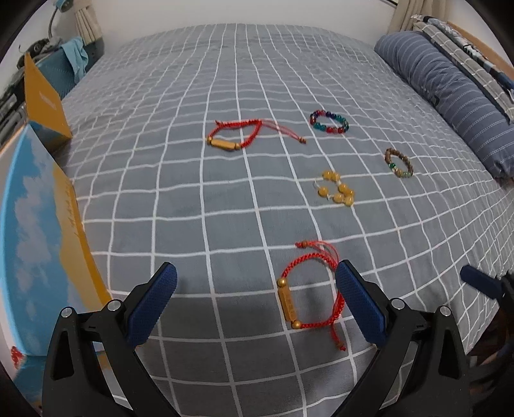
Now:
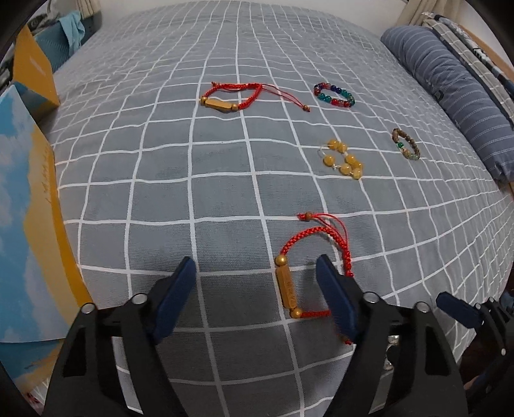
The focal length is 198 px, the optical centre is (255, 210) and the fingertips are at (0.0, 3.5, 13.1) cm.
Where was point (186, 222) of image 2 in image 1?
[202, 253]
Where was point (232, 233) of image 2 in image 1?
[241, 262]
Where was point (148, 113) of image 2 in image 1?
[160, 153]
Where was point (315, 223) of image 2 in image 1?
[311, 249]
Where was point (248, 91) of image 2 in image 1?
[249, 128]
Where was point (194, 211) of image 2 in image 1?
[208, 244]
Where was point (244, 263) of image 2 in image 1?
[252, 286]
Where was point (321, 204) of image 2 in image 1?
[316, 232]
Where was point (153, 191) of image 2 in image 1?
[172, 228]
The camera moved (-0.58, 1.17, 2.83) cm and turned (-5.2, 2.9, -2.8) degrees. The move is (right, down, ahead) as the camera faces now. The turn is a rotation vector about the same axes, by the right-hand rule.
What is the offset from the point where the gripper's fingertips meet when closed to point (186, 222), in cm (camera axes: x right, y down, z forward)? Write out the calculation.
In image 1: (202, 253)
Lens distortion: too large to triangulate
Estimated depth ≈ 13.1 cm
Right of the camera ≈ -4.8 cm
Down from the camera ≈ 0.8 cm
From the fingertips = (right, down, depth) - fingertips = (-4.8, 0.8, 13.1) - (0.0, 3.5, 13.1) = (-4.8, -2.7, 0.0) cm
Between the fingers? no
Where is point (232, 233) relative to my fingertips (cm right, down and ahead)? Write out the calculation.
In image 1: (241, 262)
Lens distortion: small
With the camera's turn undone = (241, 262) rotated by (5.2, -2.9, 2.8) degrees = (229, 242)
Shift in y = 242 - 233 = 9 px, too small to triangulate
Estimated depth ≈ 13.2 cm
Right of the camera = (x - centre x) × depth / focal length = (232 - 255) × 13.2 / 198 = -1.5 cm
Down from the camera = (y - centre y) × depth / focal length = (233 - 210) × 13.2 / 198 = 1.5 cm
From the fingertips = (right, down, depth) - fingertips = (-1.5, 1.5, 13.2) - (0.0, 3.5, 13.1) = (-1.5, -2.0, 0.1) cm
Between the fingers? maybe
